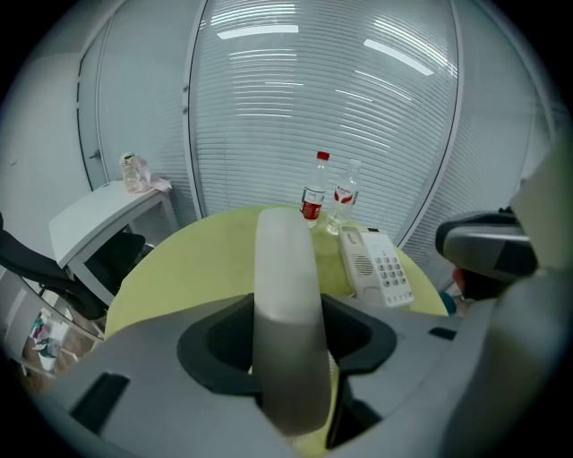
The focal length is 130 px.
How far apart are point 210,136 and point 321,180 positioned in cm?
49.7

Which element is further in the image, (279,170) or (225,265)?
(279,170)

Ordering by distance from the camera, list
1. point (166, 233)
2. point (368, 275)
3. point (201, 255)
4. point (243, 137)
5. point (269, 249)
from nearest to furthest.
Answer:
point (269, 249) < point (368, 275) < point (201, 255) < point (243, 137) < point (166, 233)

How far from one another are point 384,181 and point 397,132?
20.3 cm

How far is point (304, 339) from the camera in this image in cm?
6.9

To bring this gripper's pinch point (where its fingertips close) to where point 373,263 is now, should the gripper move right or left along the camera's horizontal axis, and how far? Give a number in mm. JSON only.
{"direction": "right", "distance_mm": 187}

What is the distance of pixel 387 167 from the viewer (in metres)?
0.447

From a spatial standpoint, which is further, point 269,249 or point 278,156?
point 278,156

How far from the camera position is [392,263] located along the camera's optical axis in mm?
272

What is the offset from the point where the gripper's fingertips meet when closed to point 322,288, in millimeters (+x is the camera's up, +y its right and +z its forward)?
(-70, 66, 149)

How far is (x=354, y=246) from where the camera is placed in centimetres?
29.4

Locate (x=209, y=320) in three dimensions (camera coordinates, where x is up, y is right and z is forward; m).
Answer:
(-0.042, -0.035, 0.049)

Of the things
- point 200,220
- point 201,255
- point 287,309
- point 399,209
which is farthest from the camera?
point 399,209

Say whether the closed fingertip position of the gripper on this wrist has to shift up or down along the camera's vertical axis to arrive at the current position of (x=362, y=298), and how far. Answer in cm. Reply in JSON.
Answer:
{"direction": "down", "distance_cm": 7.7}

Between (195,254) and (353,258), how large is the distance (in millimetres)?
360

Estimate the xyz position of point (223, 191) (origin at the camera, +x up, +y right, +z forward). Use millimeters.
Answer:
(178, -305, 605)

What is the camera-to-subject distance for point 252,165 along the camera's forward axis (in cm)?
52.3

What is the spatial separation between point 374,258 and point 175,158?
86.0 cm

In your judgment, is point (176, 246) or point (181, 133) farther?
point (181, 133)

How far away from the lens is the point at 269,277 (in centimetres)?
9.1

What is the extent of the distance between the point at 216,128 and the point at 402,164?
2.545 ft

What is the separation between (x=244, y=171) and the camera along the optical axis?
0.539 meters

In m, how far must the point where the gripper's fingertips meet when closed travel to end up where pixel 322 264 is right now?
0.220

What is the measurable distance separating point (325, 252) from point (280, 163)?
384 mm

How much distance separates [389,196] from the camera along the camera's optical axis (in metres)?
0.512

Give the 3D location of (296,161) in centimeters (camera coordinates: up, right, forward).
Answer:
(26.4, 4.0, 49.5)

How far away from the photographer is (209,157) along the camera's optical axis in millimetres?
512
